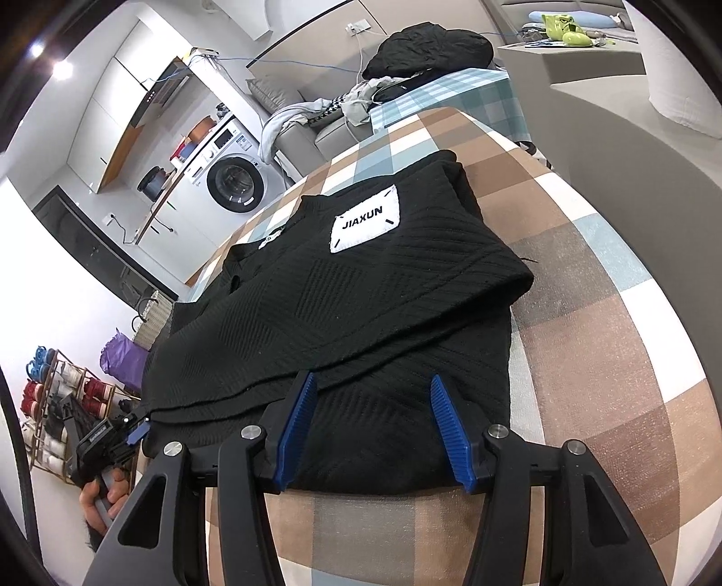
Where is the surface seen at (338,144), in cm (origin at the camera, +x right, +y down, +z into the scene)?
(-21.5, -112.7, 159.6)

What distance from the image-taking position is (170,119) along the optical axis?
5.724 ft

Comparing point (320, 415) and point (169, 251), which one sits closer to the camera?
point (320, 415)

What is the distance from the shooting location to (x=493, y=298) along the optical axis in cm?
13.6

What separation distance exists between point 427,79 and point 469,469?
1.840 meters

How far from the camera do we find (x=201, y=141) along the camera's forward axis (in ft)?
5.418

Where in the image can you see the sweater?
[361,289]

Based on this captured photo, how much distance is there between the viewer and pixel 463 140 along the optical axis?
0.970 feet

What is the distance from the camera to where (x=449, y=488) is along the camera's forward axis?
111 millimetres

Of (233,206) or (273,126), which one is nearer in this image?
(273,126)

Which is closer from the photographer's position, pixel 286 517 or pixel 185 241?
pixel 286 517

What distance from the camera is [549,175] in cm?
18.3

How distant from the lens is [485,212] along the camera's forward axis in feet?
0.669

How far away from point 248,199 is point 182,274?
1457mm

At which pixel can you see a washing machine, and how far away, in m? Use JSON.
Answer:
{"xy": [235, 180], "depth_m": 1.961}

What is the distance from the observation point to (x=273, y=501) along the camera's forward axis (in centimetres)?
15.5

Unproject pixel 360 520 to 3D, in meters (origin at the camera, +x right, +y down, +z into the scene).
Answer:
(-0.006, 0.118, 0.123)

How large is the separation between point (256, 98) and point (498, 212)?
7.632 feet

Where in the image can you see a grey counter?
[632,149]

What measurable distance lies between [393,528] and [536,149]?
1.341 metres
